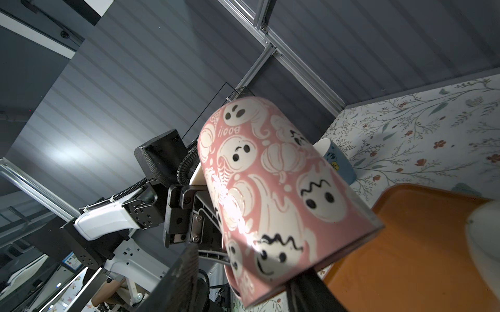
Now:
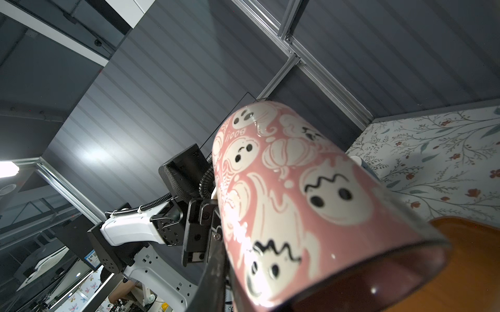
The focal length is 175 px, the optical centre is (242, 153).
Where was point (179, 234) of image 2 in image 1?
[152, 216]
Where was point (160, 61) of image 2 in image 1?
[134, 52]
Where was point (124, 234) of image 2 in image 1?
[99, 226]
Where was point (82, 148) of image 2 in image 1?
[52, 145]
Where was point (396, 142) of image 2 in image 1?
[363, 125]
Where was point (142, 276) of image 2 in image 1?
[124, 269]
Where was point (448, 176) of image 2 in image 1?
[403, 150]
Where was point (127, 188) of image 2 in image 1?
[106, 185]
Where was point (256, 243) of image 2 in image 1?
moved
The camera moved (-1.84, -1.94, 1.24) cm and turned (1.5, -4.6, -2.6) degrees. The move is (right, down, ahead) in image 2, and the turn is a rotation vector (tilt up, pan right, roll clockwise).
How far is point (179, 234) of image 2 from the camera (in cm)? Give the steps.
Same point in image 1: (152, 216)
Lens distortion: small, but non-square pixels can throw off triangulation
Estimated depth: about 25.0 cm
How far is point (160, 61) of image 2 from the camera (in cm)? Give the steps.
Same point in image 1: (134, 52)
Lens distortion: small, but non-square pixels can throw off triangulation
Estimated depth: about 71.2 cm
